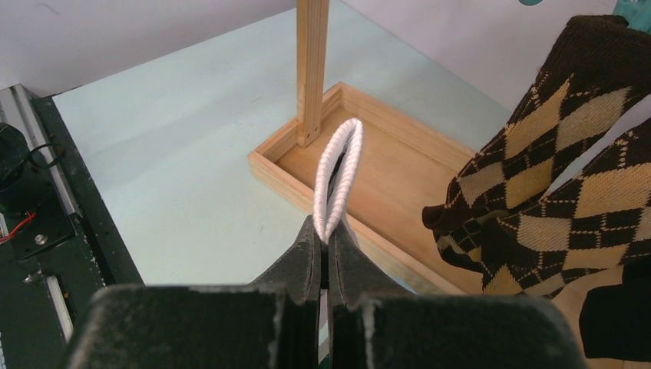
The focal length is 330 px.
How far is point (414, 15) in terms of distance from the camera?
2.388 ft

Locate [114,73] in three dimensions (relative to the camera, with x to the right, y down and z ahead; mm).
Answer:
(-487, -254, 748)

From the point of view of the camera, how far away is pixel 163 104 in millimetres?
635

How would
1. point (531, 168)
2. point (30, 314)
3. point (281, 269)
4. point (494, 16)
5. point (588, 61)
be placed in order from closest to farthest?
point (281, 269)
point (588, 61)
point (531, 168)
point (30, 314)
point (494, 16)

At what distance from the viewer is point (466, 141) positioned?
61.1 centimetres

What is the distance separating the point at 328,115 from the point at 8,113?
1.935 feet

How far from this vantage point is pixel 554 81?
15.1 cm

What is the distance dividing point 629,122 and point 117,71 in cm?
99.7

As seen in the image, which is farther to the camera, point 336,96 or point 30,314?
point 336,96

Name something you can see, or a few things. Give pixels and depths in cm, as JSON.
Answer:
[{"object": "white sock", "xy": [342, 169], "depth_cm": 14.0}]

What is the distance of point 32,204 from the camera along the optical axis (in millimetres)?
477

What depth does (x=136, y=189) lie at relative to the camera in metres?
0.525

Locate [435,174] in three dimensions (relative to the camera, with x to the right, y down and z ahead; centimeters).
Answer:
(18.0, -1.6, 55.6)

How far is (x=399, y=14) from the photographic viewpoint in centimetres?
75.9

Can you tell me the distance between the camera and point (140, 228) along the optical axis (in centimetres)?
48.7

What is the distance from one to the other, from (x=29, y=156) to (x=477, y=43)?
0.768m

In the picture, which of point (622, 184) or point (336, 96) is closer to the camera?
point (622, 184)

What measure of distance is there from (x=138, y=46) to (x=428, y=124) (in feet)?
2.170
